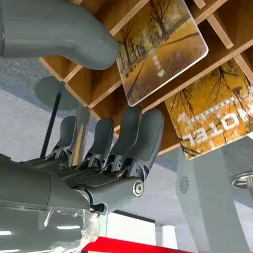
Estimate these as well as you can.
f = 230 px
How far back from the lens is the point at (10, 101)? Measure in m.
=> 1.33 m
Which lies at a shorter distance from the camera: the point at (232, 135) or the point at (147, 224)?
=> the point at (232, 135)
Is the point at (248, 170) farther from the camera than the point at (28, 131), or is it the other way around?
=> the point at (248, 170)
